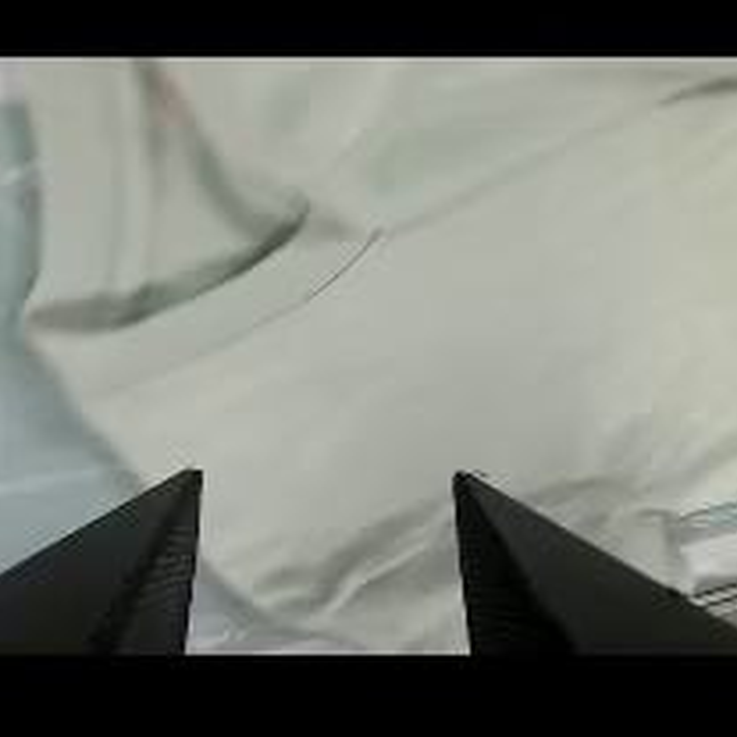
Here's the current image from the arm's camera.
<question>What's farther from the viewpoint: the spot at pixel column 197, row 204 or the spot at pixel column 728, row 179?</question>
<answer>the spot at pixel column 728, row 179</answer>
<question>Could you figure out which of the spot at pixel column 571, row 247 and the spot at pixel column 631, row 521 is farther away?</question>
<answer>the spot at pixel column 631, row 521</answer>
<question>What's the as-the-crow-flies distance from the spot at pixel column 197, row 204 to the spot at pixel column 304, row 386?</question>
<answer>9 centimeters</answer>
